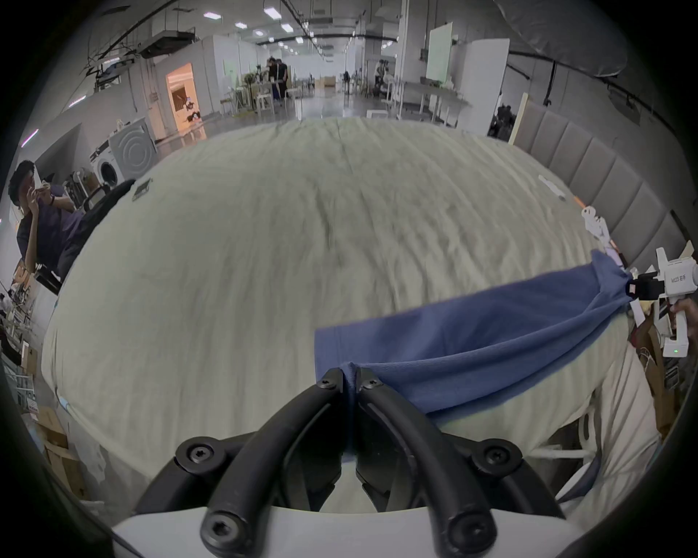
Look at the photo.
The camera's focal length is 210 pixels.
Query: Estimate how far from the lens point x=381, y=199 is. Give it in cm. Number only.
Result: 31.1
Query: Guess how far point x=453, y=272 is from the lens. Give it in cm. Number only.
Result: 22.9
Query: Say how far point x=354, y=158 is from point x=381, y=199. Give it in cm. Number only.
Result: 18.2
